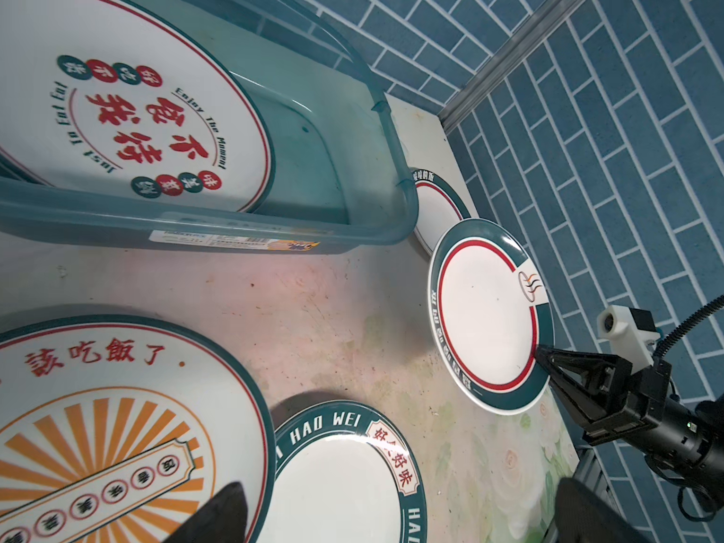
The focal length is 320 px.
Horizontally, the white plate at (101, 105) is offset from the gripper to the left.
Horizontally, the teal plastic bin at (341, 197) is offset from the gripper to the left.
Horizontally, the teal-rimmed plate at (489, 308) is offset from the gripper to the right.
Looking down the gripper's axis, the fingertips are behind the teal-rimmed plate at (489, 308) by 22 centimetres.
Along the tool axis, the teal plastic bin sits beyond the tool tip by 35 centimetres.
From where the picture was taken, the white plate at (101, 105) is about 24 centimetres away.
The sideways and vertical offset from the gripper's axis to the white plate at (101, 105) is 23 centimetres left and 11 centimetres up.
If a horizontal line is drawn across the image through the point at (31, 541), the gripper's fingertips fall above it.
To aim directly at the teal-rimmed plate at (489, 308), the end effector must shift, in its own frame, down.
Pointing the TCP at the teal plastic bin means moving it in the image up.
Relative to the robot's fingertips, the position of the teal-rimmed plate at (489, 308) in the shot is higher.
